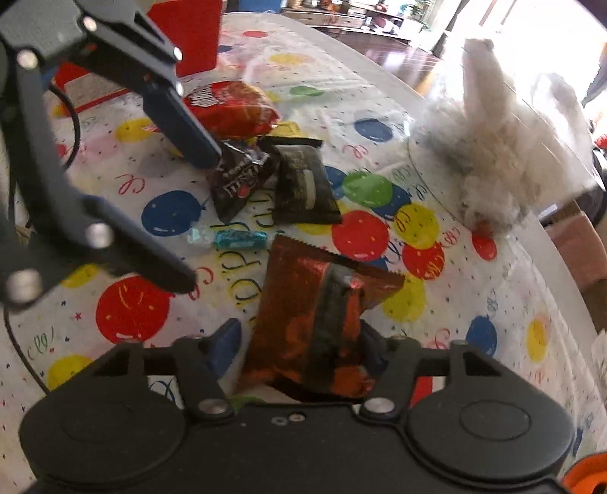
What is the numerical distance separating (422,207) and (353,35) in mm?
3508

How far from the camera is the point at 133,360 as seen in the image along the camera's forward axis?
0.070 metres

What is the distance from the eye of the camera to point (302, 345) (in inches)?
4.70

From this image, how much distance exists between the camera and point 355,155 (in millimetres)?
264

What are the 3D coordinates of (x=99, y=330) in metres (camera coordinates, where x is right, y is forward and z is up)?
(-0.123, 0.140, -0.045)

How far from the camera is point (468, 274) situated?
0.228 meters

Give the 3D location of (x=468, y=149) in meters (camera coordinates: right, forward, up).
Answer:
(0.182, 0.245, 0.116)

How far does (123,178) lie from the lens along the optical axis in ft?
0.633

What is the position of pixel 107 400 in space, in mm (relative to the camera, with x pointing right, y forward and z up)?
(-45, 50, -33)

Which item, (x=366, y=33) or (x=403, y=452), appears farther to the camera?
(x=366, y=33)

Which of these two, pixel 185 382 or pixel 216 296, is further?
pixel 216 296

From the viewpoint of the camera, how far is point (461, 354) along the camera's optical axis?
7.6 centimetres

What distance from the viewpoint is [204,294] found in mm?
169

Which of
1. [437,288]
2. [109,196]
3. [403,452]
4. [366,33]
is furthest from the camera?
[366,33]

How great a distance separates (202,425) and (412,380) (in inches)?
2.14

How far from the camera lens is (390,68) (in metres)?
2.365

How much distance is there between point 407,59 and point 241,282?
3848 millimetres

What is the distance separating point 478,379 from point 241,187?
0.580 ft

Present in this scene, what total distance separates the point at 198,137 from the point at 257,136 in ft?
0.274

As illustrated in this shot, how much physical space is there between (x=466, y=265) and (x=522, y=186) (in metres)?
0.095

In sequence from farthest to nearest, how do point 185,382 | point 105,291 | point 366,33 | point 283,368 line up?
point 366,33
point 105,291
point 283,368
point 185,382

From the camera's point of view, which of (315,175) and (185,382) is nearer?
(185,382)

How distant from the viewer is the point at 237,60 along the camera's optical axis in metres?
0.320
